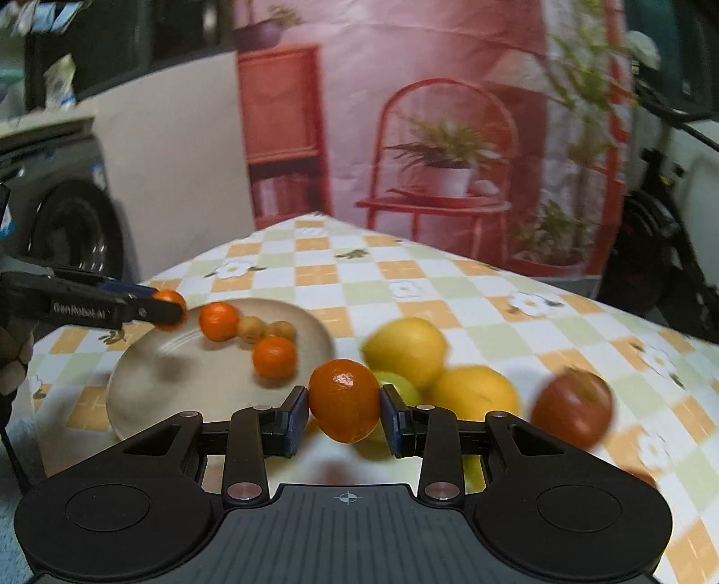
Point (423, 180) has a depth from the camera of 83.2 cm.
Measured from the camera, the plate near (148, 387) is 25.3 cm away.
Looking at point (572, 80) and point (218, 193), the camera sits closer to point (572, 80).
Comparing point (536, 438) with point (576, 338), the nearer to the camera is point (536, 438).
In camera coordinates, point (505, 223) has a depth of 90.5 cm.
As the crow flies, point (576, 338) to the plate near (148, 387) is 42.3 cm.
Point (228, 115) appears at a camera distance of 94.3 cm.
